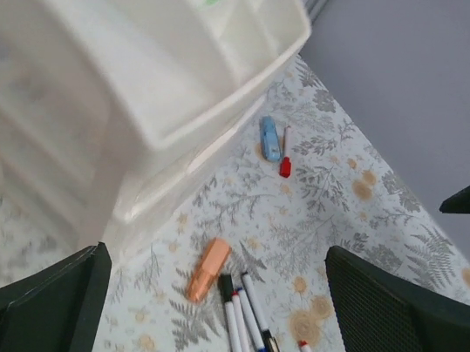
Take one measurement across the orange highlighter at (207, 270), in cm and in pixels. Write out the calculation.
Real size ≈ 8.3 cm
Opposite edges: (191, 301), (223, 240)
Size in pixels = sqrt((223 - 191)^2 + (301 - 240)^2) = 69 px
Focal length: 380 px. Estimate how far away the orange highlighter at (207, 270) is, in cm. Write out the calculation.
Depth = focal length * real size / size in pixels = 380 * 8.3 / 69 = 45.7 cm
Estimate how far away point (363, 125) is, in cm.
77.9
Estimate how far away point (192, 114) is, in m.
0.27
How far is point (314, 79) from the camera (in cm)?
74.1
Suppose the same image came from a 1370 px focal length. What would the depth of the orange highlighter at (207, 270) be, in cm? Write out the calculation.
Depth = focal length * real size / size in pixels = 1370 * 8.3 / 69 = 164.8 cm
